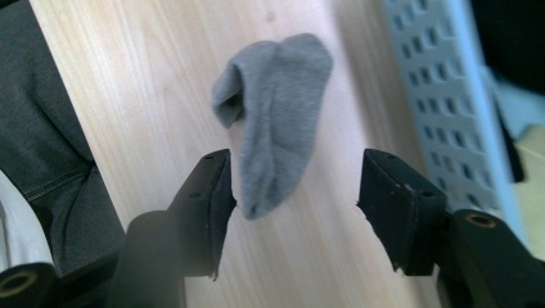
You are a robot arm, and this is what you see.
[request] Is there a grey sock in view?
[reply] yes
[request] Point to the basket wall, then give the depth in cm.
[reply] x=450, y=96, 11.4 cm
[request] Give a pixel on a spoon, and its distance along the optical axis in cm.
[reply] spoon not visible
